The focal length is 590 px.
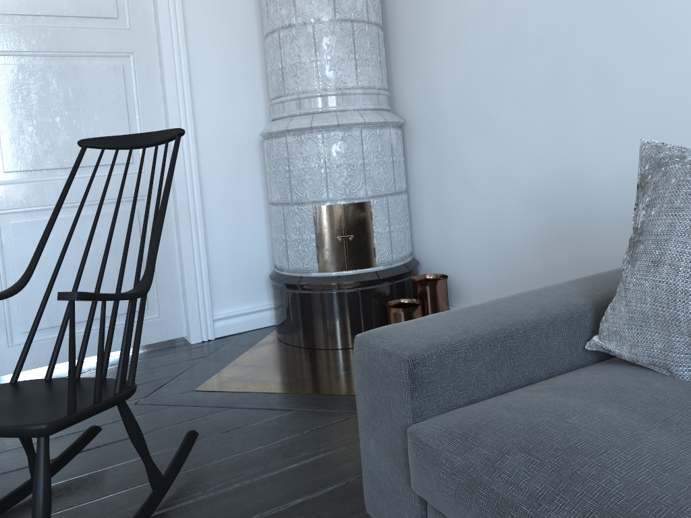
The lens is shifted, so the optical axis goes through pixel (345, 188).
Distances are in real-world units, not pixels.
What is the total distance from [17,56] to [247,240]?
55.3 inches

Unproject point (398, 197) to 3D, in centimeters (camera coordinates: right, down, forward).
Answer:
(26, 4, 287)

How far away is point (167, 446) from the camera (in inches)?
74.4

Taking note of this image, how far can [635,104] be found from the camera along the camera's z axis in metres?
1.91

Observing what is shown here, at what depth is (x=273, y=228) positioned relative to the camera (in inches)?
116

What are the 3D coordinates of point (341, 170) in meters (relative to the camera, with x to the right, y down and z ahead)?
(-0.02, -0.08, 2.71)

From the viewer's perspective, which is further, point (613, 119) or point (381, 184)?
point (381, 184)

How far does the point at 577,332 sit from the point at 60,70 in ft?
8.35

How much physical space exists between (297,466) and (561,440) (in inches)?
38.6

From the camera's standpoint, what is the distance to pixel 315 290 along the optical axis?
107 inches

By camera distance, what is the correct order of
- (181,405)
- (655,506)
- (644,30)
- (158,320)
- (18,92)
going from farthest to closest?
(158,320) → (18,92) → (181,405) → (644,30) → (655,506)

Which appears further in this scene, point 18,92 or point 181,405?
point 18,92

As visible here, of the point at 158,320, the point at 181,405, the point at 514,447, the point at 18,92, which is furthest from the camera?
the point at 158,320

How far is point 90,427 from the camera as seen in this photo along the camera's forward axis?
1853 millimetres

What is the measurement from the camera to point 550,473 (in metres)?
0.87

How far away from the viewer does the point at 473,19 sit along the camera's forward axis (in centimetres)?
253

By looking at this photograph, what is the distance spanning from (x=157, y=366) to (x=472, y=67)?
6.37ft

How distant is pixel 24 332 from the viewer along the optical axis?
2.73m

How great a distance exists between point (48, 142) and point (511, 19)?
7.02 ft

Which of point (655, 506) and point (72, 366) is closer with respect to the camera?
point (655, 506)

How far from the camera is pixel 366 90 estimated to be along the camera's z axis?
2.79 metres

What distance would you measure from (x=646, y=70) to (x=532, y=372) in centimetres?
112

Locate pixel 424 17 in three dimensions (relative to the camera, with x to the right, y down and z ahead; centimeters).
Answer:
(37, -81, 282)
